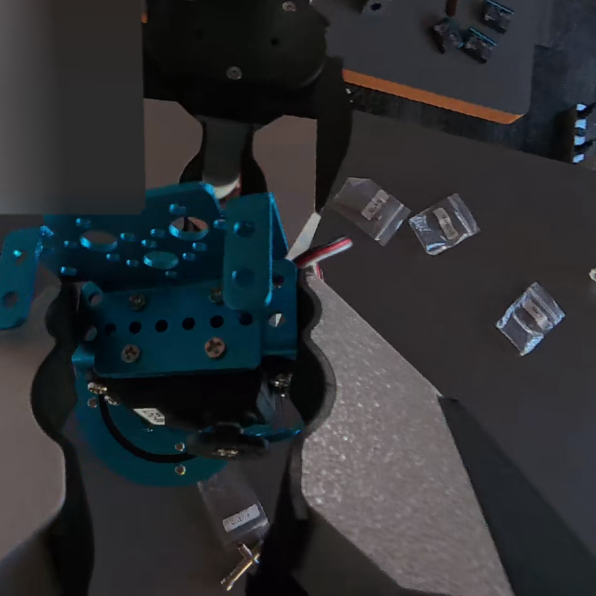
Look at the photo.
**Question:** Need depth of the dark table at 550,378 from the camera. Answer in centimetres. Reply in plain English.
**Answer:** The dark table at 550,378 sits 53.0 cm from the camera.

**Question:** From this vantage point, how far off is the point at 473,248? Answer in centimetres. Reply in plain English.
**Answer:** The z-distance from the camera to the point at 473,248 is 52.8 cm.

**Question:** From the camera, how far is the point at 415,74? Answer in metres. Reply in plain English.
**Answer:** The distance between the lens and the point at 415,74 is 0.994 m.

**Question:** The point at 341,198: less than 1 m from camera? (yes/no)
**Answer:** yes

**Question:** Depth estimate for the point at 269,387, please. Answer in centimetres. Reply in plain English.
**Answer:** The distance from the camera to the point at 269,387 is 13.0 cm.

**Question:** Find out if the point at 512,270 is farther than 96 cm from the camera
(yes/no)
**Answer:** no

